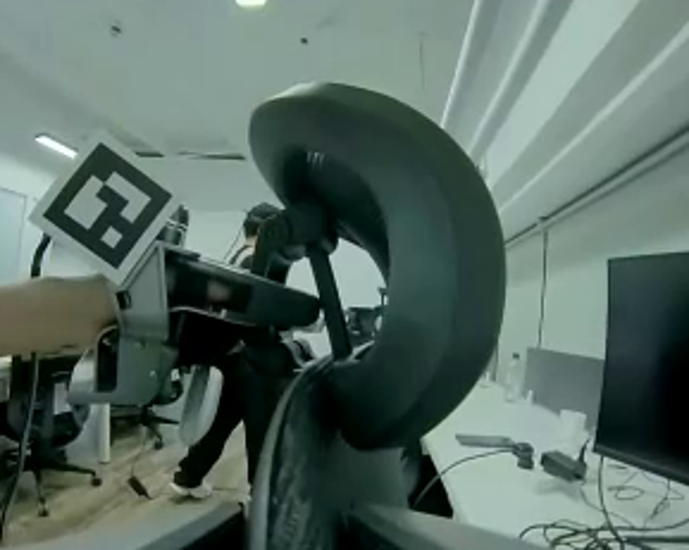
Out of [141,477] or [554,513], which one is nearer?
[554,513]

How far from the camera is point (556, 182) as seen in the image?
5.817 feet

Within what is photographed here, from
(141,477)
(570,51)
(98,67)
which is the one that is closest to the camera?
(570,51)

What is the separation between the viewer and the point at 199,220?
5.143 metres

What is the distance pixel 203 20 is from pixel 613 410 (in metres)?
3.553

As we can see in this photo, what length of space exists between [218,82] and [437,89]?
2233mm

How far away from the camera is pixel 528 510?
526mm

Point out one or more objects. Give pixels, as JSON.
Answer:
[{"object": "headrest", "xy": [392, 246]}]

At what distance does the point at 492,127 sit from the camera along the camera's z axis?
5.488 feet

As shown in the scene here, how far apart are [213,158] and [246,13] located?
3.030m

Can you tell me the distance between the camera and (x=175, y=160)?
17.476 feet

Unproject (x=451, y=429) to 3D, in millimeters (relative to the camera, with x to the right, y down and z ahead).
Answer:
(350, 478, 1056)

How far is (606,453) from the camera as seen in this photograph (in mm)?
542

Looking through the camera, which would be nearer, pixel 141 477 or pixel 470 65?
pixel 470 65

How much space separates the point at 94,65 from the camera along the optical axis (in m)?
3.014

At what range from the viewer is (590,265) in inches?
63.99

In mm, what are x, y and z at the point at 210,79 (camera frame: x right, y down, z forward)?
(-1351, -2131, 3491)

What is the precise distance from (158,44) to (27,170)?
2796 mm
